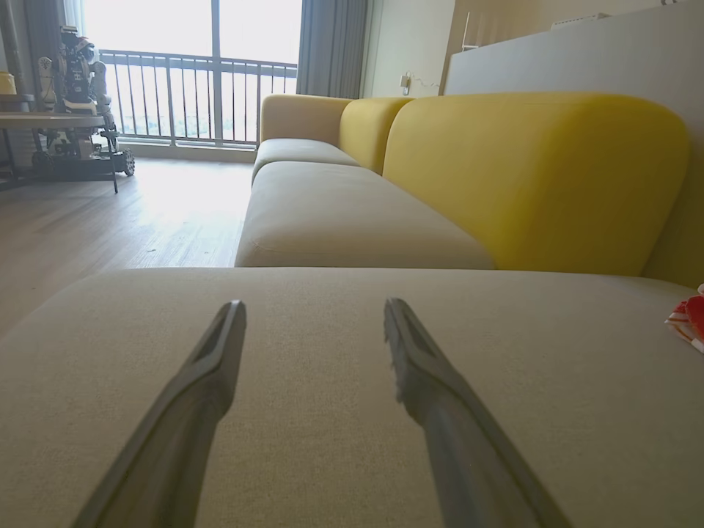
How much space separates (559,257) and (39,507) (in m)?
0.902

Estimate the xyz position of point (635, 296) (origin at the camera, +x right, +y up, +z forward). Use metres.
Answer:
(0.419, -0.049, 0.564)

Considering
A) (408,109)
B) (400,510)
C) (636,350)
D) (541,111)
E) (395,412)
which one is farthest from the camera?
(408,109)

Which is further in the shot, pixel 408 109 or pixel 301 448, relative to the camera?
pixel 408 109

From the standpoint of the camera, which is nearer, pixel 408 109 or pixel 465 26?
pixel 408 109

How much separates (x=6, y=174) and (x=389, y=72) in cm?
276.7

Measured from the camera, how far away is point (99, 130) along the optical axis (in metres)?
2.488

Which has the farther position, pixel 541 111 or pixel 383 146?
pixel 383 146

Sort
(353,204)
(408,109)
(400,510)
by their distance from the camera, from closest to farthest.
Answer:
(400,510)
(353,204)
(408,109)

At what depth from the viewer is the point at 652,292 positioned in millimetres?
606

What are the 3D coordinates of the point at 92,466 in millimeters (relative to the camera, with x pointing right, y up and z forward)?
(-170, -134, 209)

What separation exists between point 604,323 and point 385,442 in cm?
35.4

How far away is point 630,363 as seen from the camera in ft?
1.276

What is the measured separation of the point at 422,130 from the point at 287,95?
179.8 cm

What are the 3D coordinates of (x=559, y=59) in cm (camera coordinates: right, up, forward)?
(62.2, 61.9, 114.9)

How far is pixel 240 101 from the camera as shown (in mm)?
3645

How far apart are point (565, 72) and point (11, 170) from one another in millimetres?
3113

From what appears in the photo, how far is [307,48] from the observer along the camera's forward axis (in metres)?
3.426

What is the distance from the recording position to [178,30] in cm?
329.5

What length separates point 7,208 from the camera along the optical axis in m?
1.673

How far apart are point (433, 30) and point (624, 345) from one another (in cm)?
208.2

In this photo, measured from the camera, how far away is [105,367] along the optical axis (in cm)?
28.7

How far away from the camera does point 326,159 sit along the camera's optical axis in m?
1.841
